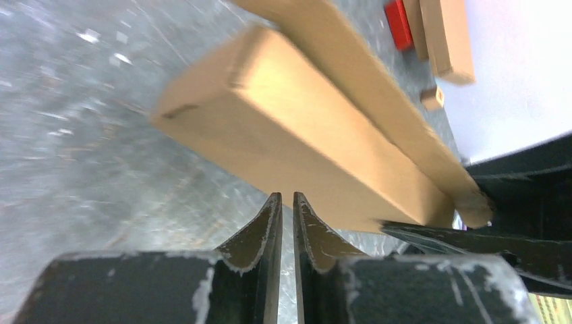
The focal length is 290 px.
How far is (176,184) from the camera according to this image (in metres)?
0.244

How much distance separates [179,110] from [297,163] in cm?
7.0

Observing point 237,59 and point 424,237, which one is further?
point 424,237

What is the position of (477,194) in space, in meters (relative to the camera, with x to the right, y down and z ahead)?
(0.125, 0.021, 0.193)

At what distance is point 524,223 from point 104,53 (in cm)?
31.9

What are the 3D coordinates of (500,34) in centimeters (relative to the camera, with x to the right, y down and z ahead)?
(39.5, -24.0, 54.1)

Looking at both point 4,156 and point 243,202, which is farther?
point 243,202

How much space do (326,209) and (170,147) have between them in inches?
5.49

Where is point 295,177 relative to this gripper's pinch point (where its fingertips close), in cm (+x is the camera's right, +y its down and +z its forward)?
(0.5, -1.0, 3.0)

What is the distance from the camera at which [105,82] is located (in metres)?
0.221

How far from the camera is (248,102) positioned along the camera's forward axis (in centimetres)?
11.2

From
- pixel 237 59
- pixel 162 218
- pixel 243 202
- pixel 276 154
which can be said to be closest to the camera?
pixel 237 59

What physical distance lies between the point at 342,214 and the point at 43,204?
204 millimetres

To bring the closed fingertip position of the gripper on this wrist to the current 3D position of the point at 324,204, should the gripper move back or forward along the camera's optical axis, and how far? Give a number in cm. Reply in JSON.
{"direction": "forward", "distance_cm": 6.7}

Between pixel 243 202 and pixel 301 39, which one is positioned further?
pixel 243 202

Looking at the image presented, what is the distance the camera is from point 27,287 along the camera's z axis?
7.01 inches

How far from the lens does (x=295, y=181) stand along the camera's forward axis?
0.621 feet

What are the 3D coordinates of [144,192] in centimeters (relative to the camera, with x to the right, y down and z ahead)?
(-11.5, 2.3, 22.8)

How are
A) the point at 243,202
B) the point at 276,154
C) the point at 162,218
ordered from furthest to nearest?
the point at 243,202, the point at 162,218, the point at 276,154

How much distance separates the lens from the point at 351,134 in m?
0.145

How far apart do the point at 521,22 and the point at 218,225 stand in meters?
0.622

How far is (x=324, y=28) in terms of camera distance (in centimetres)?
10.9

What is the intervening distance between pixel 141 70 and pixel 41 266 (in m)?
0.157

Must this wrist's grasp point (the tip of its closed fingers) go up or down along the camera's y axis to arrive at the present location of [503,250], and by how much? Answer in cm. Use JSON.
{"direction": "down", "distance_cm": 2.8}

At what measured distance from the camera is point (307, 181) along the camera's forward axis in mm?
178

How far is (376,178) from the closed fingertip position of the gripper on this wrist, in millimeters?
50

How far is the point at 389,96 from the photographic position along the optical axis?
133 millimetres
